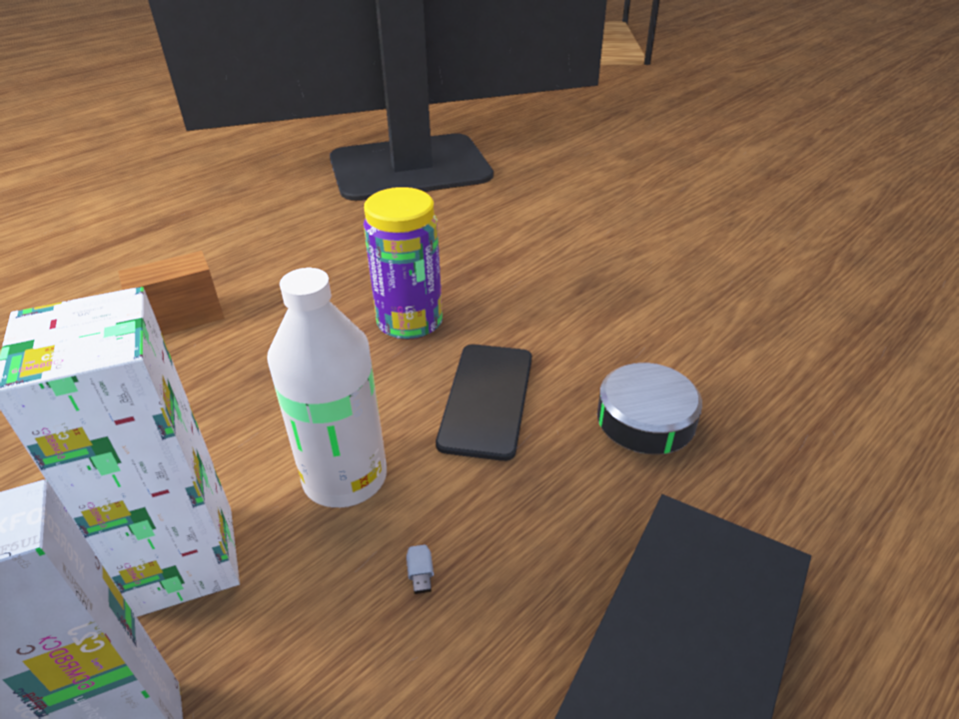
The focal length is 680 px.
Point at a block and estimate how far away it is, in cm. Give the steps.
Location: (177, 291)
Opposite edges: (161, 261), (180, 330)
Apparent size = √((180 − 161)² + (330 − 261)²) = 72 px
Real size ≈ 7.2 cm
Distance from the camera = focal length × real size / apparent size = 680 × 7.2 / 72 = 68.0 cm
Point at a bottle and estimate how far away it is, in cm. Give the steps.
Location: (327, 394)
Opposite edges: (278, 399), (372, 375)
Apparent size = √((372 − 278)² + (399 − 375)²) = 97 px
Real size ≈ 6.5 cm
Distance from the camera = focal length × real size / apparent size = 680 × 6.5 / 97 = 45.6 cm
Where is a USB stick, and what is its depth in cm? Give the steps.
Location: (420, 568)
Opposite edges: (417, 546), (423, 592)
Apparent size = √((423 − 417)² + (592 − 546)²) = 46 px
Real size ≈ 3.3 cm
Distance from the camera = focal length × real size / apparent size = 680 × 3.3 / 46 = 48.8 cm
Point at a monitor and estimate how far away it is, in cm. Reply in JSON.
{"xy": [375, 71], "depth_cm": 89.5}
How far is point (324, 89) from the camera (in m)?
0.89
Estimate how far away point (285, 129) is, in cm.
111.5
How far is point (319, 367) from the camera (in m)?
0.44
